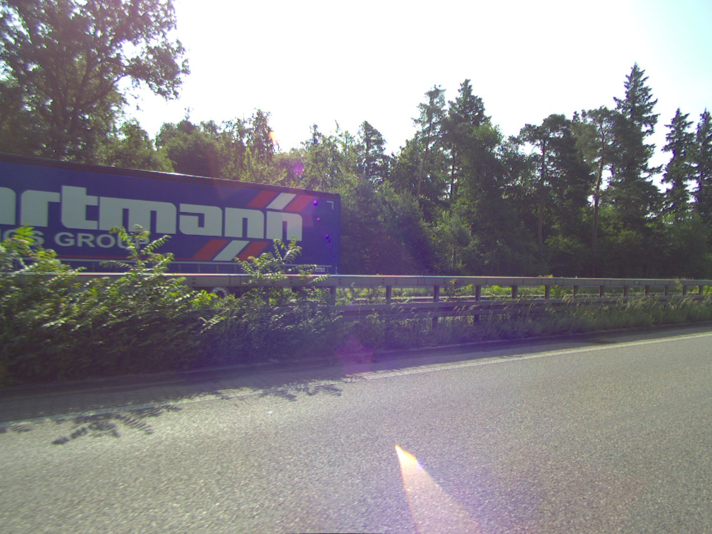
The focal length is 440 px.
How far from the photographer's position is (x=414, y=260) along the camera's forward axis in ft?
131

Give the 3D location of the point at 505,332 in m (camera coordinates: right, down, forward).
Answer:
(3.15, 1.33, 9.41)

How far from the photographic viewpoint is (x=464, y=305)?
371 inches

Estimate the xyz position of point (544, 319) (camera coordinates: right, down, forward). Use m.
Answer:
(4.34, 1.16, 10.26)

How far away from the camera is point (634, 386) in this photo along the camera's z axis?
19.5ft

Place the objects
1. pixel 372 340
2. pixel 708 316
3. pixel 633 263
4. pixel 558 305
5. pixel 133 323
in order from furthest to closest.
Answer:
1. pixel 633 263
2. pixel 708 316
3. pixel 558 305
4. pixel 372 340
5. pixel 133 323

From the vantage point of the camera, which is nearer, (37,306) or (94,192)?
(37,306)

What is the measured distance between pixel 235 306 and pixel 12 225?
302 centimetres

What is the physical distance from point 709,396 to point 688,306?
10471 mm

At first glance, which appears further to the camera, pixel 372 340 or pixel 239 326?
pixel 372 340

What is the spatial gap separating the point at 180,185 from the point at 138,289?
756cm

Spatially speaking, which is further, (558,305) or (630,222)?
(630,222)

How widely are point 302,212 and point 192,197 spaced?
146 inches

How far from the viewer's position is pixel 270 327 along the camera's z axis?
666 centimetres

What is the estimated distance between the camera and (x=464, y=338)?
28.8 feet

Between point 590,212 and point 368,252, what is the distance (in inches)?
2523

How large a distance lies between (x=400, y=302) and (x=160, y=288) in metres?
4.48

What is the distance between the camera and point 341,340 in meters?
7.23

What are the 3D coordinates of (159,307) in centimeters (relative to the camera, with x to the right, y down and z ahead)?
(-279, 55, 612)

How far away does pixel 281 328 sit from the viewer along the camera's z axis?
6.77 meters

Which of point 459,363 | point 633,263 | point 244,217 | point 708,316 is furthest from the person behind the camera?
point 633,263

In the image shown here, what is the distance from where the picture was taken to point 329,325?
24.0ft

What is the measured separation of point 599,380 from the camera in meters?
6.28
